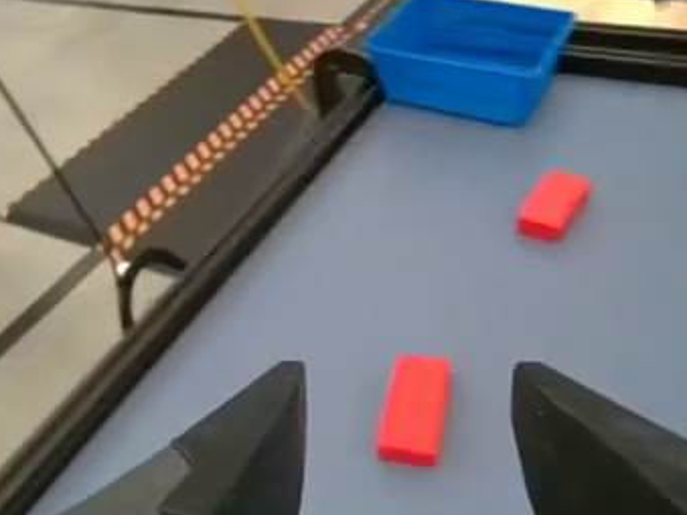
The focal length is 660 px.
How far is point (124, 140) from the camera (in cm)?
229.2
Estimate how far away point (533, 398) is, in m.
0.10
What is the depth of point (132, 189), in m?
2.07
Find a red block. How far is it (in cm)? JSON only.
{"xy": [412, 428], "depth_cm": 33.8}
